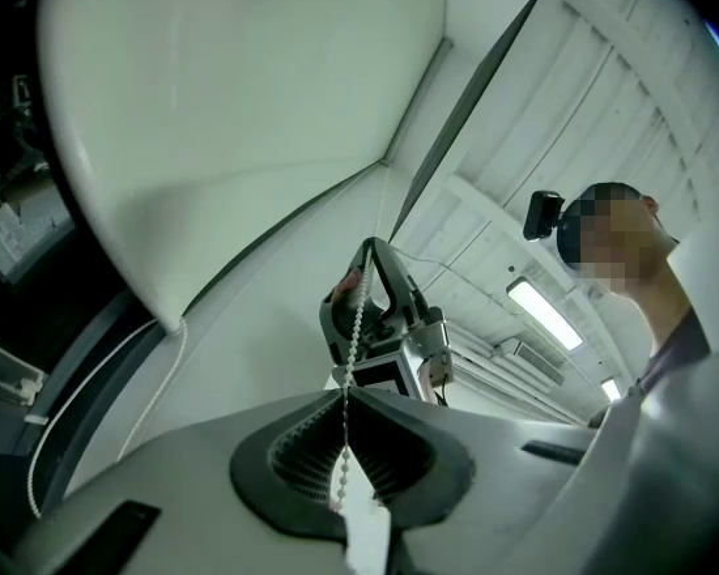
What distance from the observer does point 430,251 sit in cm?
180.8

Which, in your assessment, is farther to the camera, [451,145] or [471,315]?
[471,315]

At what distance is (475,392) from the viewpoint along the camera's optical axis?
2346 mm

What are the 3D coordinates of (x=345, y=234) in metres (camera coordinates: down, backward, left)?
(-0.138, -0.501, 0.035)

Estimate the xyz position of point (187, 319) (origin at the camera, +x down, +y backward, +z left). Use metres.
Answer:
(0.047, -0.232, 0.256)

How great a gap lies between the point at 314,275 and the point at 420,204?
125.7 cm

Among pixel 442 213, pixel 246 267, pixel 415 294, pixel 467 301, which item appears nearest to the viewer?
pixel 415 294

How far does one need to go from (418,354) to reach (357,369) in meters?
0.060

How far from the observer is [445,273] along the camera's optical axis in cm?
191.2

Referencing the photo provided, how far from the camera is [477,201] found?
1222 millimetres

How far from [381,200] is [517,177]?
4.190 ft

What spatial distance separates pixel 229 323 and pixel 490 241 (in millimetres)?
1933

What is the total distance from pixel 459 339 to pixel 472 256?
99.1 cm

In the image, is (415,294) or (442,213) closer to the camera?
(415,294)

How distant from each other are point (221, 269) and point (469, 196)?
149.4 cm

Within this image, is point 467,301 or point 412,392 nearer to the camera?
point 412,392

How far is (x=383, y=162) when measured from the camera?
1.085 metres

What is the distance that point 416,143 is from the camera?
3.321 feet

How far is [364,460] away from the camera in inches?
3.10

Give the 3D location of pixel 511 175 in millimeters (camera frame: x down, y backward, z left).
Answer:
(-834, -1171, -1139)

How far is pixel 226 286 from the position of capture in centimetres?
29.0

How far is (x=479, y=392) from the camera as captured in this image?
7.688ft

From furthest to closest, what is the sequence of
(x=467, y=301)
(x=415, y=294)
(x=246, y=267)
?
(x=467, y=301)
(x=246, y=267)
(x=415, y=294)
